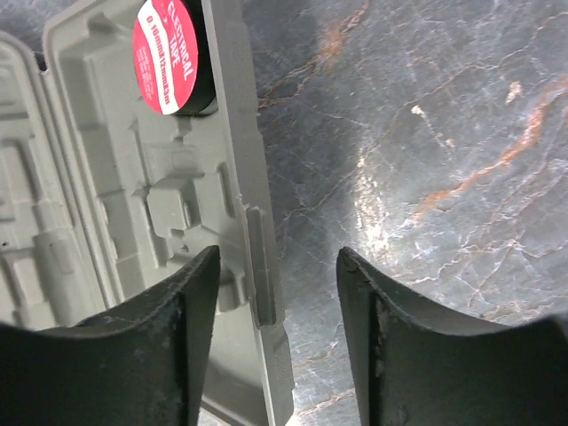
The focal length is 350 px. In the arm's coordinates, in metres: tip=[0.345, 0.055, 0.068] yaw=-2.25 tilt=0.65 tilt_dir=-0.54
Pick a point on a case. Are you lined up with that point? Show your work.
Case: pixel (117, 190)
Where the gripper would land, going straight down: (277, 255)
Gap right in the picture ≈ -0.098 m
Gap up in the picture ≈ 0.019 m
Picture right, in the arm's axes = (cos(yaw), sin(yaw)) = (cos(-2.25), sin(-2.25)) = (-0.628, -0.778)
Picture up, in the arm's axes = (-sin(yaw), cos(yaw)) = (0.778, -0.628)
Move = gap right × picture right + gap up × picture up = -0.098 × (-0.628, -0.778) + 0.019 × (0.778, -0.628) = (0.076, 0.064) m
New position = tip + move = (0.345, 0.055) + (0.076, 0.064) = (0.421, 0.119) m
Distance to move = √(0.076² + 0.064²) = 0.099 m
Lined up (within 0.02 m)? 0.099 ≥ 0.02, so no
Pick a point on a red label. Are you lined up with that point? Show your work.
Red label: pixel (164, 33)
Where the gripper would land, going straight down: (277, 255)
Gap right in the picture ≈ -0.038 m
Gap up in the picture ≈ 0.086 m
Picture right, in the arm's axes = (cos(yaw), sin(yaw)) = (cos(-2.25), sin(-2.25)) = (-0.628, -0.778)
Picture up, in the arm's axes = (-sin(yaw), cos(yaw)) = (0.778, -0.628)
Move = gap right × picture right + gap up × picture up = -0.038 × (-0.628, -0.778) + 0.086 × (0.778, -0.628) = (0.091, -0.024) m
New position = tip + move = (0.345, 0.055) + (0.091, -0.024) = (0.436, 0.031) m
Distance to move = √(0.091² + (-0.024)²) = 0.094 m
Lined up (within 0.02 m)? 0.094 ≥ 0.02, so no
